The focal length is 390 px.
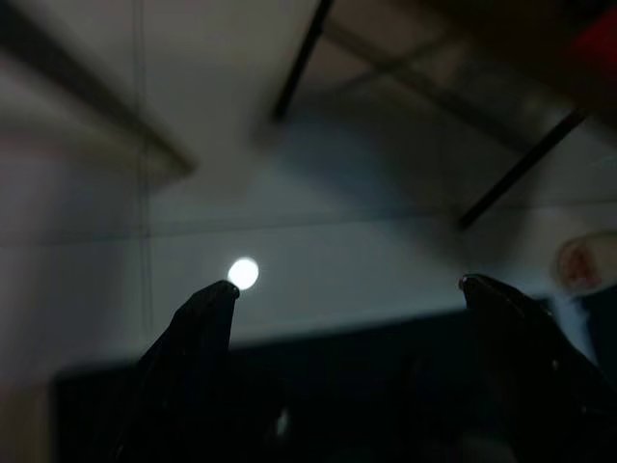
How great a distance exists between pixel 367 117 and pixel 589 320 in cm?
68.2

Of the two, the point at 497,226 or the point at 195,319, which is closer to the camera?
the point at 195,319

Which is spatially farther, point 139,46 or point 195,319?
point 139,46

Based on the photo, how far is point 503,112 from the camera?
3.138 feet

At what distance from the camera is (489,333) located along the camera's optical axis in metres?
0.09

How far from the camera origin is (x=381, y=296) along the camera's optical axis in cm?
79.9

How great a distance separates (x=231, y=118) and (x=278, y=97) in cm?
11.3

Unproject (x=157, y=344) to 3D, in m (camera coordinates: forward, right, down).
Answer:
(0.086, -0.034, 0.025)

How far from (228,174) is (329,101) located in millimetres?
278

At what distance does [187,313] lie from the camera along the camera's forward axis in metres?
0.09

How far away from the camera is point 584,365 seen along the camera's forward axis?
0.07m

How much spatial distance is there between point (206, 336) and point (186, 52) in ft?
2.85

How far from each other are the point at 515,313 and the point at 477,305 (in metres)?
0.01

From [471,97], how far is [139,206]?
0.79 metres

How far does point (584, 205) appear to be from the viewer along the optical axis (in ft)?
3.15

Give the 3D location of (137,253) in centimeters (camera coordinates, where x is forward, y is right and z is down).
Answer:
(70.8, -31.5, 4.2)

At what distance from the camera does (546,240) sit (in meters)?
0.90

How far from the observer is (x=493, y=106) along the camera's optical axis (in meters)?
0.95

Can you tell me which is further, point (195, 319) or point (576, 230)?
point (576, 230)

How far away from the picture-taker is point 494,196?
0.80 metres

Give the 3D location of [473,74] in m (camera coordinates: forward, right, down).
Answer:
(0.954, 0.397, -0.380)
